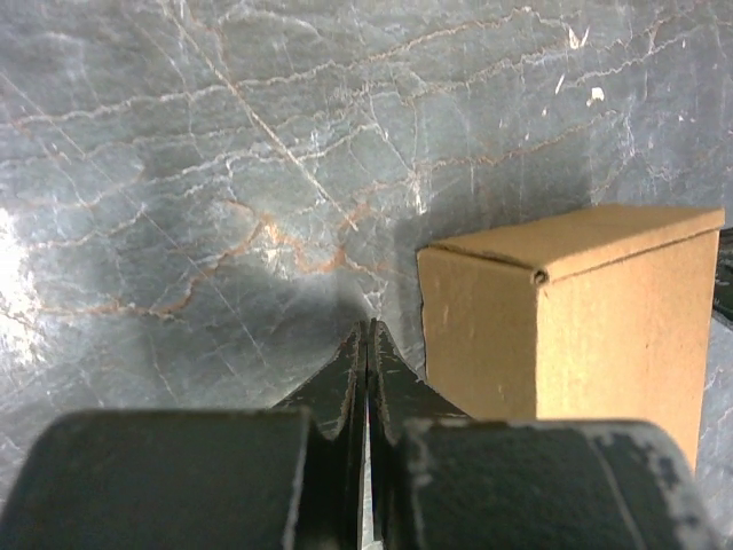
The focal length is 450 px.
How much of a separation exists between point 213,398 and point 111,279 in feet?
0.15

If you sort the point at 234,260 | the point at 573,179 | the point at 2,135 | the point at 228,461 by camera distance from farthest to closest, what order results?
1. the point at 573,179
2. the point at 234,260
3. the point at 2,135
4. the point at 228,461

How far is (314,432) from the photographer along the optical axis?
1.53 inches

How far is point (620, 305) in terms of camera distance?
0.13m

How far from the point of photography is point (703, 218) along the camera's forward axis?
0.15 meters

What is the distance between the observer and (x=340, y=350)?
11.8 centimetres

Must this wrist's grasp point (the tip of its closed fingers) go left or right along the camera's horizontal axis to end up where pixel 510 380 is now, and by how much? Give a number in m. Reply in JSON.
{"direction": "right", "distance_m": 0.042}

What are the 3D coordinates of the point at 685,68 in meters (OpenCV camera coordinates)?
(0.148, -0.098, 0.211)

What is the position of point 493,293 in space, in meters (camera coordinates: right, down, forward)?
(0.034, 0.005, 0.127)

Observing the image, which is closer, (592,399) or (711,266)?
(592,399)

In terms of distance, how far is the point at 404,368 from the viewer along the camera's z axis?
103 mm

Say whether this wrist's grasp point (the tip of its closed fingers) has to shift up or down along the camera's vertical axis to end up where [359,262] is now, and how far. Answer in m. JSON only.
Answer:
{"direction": "up", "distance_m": 0.024}

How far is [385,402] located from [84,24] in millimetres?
108

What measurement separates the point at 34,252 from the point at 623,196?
0.733 ft

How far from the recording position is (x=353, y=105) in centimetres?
13.6

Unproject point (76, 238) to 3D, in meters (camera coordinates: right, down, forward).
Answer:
(-0.073, -0.009, 0.109)

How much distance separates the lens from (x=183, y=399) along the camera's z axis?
129 millimetres

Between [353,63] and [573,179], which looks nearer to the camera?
[353,63]

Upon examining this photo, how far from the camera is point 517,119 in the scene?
0.17m

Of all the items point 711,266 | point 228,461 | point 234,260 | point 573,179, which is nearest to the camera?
point 228,461

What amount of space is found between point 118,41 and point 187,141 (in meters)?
0.03

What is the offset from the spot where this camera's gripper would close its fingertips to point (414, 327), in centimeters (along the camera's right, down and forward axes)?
(1.7, -0.1, 1.4)

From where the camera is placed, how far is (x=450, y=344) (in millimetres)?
151

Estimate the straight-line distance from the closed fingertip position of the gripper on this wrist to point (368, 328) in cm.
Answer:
0.8

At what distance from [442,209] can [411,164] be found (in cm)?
2.0

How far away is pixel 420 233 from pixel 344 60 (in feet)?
0.20

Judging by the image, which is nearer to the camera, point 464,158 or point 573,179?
point 464,158
